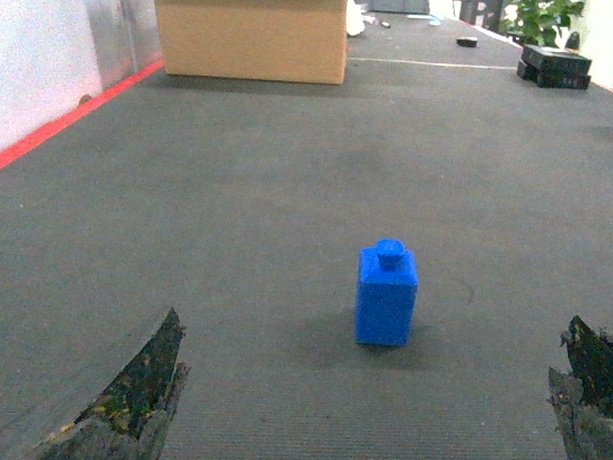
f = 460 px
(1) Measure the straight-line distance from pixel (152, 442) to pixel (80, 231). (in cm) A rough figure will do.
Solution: 52
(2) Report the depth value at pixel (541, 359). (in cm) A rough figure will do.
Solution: 38
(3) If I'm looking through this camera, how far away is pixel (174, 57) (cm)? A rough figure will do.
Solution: 117
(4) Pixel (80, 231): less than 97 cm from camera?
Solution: Yes
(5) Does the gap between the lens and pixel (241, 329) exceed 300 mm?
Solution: Yes
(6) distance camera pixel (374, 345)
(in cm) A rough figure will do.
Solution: 39
